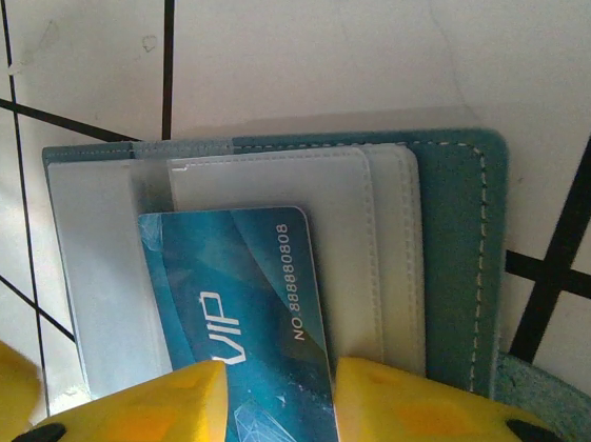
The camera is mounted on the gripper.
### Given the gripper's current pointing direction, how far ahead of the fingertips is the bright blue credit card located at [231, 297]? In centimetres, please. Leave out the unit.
1.5

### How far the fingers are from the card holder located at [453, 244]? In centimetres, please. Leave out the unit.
4.8

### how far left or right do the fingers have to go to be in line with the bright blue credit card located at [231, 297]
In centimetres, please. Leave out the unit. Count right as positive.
-1.2

